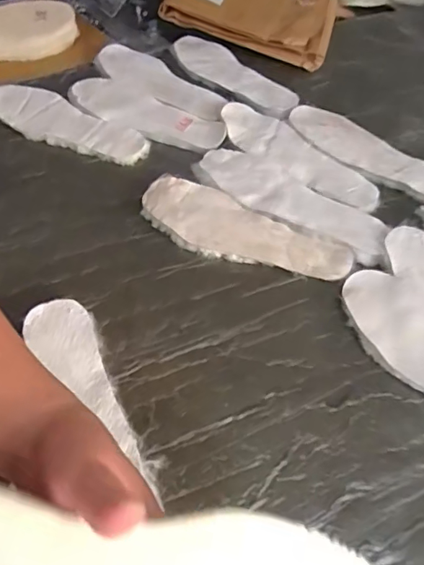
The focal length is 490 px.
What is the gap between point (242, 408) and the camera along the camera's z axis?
1.518 ft

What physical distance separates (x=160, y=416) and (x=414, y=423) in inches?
9.06

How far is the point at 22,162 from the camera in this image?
2.130 ft

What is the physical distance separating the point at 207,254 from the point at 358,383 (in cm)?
21.0

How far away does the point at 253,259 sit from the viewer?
56.6 cm

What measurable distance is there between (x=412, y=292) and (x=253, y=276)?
0.17 m

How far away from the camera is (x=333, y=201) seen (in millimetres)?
624

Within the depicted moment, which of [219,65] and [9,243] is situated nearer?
[9,243]

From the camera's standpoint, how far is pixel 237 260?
570 millimetres

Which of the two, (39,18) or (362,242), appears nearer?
(362,242)

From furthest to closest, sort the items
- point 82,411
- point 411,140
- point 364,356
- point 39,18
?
point 39,18
point 411,140
point 364,356
point 82,411

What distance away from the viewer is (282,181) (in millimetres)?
640

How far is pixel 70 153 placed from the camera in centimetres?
66.9

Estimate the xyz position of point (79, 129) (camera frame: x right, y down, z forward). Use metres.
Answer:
(-0.191, -0.220, 0.692)

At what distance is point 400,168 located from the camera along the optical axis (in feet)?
2.19

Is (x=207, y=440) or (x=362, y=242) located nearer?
(x=207, y=440)

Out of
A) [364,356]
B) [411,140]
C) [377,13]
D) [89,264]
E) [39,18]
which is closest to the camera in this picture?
[364,356]

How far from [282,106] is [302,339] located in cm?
40.0

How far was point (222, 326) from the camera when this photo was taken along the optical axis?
20.27 inches

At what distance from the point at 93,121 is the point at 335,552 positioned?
614mm

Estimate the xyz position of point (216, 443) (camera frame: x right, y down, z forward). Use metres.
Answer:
(0.003, 0.140, 0.444)

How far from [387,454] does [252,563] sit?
251mm

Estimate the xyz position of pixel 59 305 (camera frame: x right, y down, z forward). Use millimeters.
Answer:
(-154, 22, 495)
